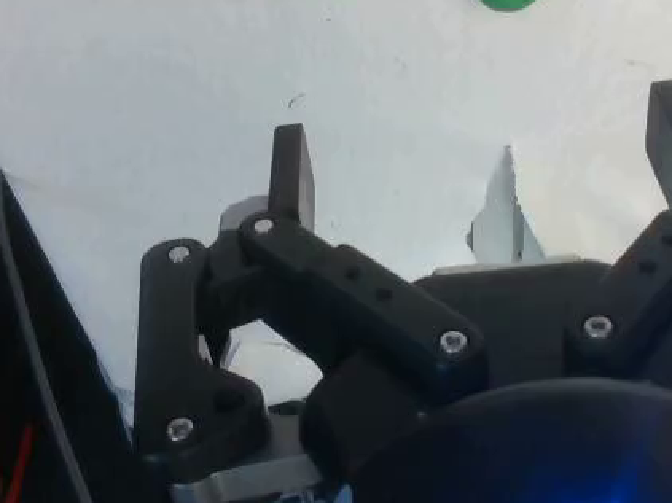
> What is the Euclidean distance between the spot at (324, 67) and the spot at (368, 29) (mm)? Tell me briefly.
Roughly 42 millimeters.
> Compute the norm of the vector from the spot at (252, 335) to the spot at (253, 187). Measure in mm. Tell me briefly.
Close to 187 millimeters.
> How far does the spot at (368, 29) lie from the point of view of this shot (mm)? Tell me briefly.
About 620 millimeters.
